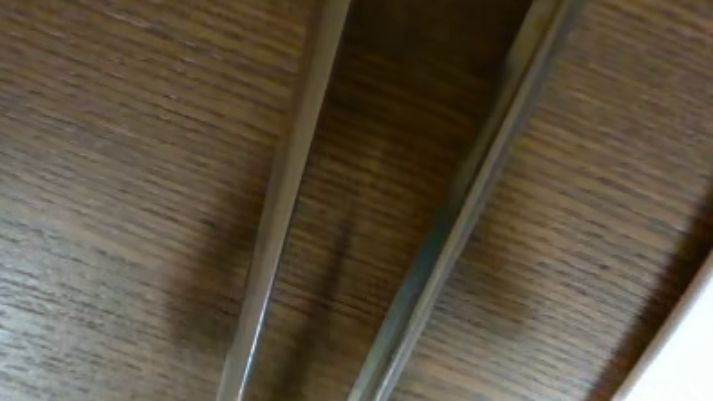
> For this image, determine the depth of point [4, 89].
Roughly 10.1 centimeters from the viewpoint.
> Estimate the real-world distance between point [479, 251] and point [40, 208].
Around 8.2 centimeters.
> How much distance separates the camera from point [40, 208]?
The camera is 10.6 centimeters from point [40, 208].
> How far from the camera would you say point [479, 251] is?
10.7 centimeters or so.
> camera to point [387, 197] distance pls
10.5 centimeters, roughly.
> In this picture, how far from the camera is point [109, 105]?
Maybe 10.2 centimeters.
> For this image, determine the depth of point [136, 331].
That's 11.2 centimeters.
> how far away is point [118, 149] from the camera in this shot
That's 10.3 centimeters.
